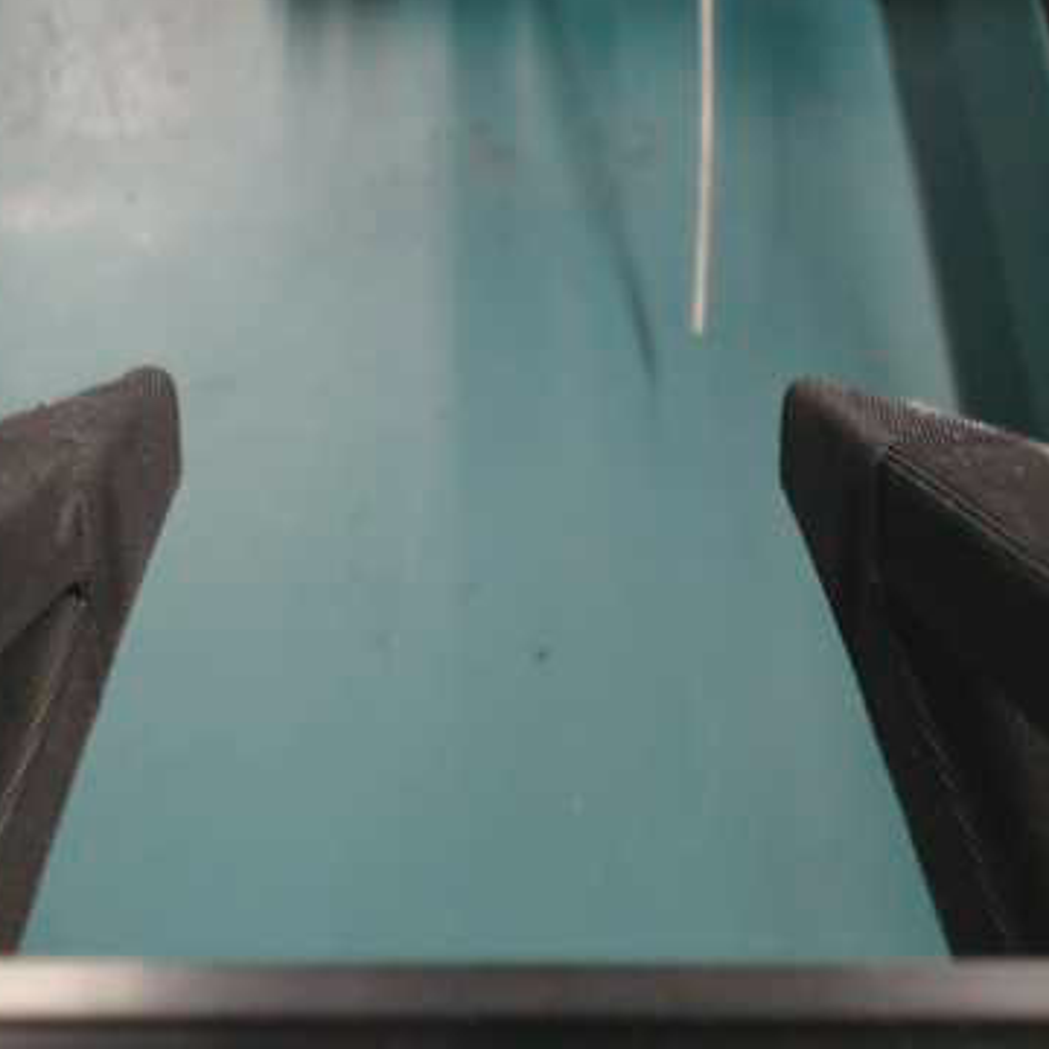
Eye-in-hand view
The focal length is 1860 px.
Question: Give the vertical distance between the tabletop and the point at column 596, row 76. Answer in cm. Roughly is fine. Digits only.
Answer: 0

